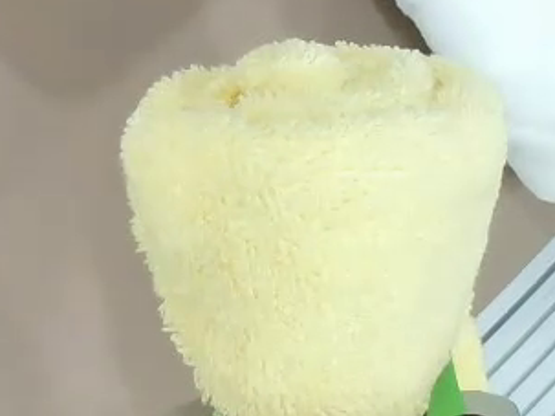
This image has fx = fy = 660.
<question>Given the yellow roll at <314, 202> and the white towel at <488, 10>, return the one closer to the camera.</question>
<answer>the yellow roll</answer>
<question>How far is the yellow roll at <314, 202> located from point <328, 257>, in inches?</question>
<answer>around 0.3 in</answer>
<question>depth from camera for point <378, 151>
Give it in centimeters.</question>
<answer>around 8.5 cm</answer>
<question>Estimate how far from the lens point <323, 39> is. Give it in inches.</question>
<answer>around 12.7 in</answer>
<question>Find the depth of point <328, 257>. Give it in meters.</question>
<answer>around 0.090 m</answer>
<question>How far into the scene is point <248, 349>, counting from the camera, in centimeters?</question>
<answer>around 10.1 cm</answer>
